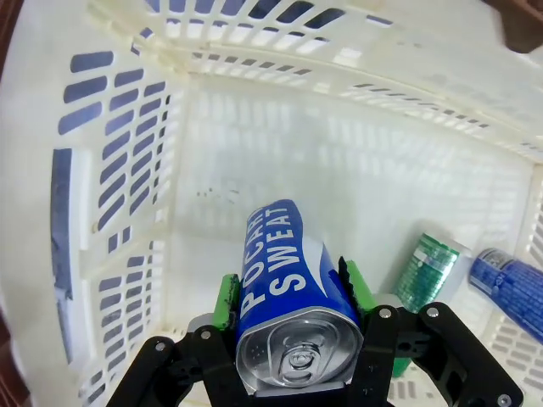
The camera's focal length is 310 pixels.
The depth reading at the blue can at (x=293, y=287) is 11.3 centimetres.
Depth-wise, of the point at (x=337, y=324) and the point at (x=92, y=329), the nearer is the point at (x=337, y=324).
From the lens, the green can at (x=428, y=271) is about 22.2 centimetres away.
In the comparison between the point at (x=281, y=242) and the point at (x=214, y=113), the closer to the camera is the point at (x=281, y=242).
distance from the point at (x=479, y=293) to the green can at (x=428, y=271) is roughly 10.2 centimetres
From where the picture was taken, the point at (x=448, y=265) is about 21.2 centimetres away.
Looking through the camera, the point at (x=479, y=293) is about 25.8 centimetres away.
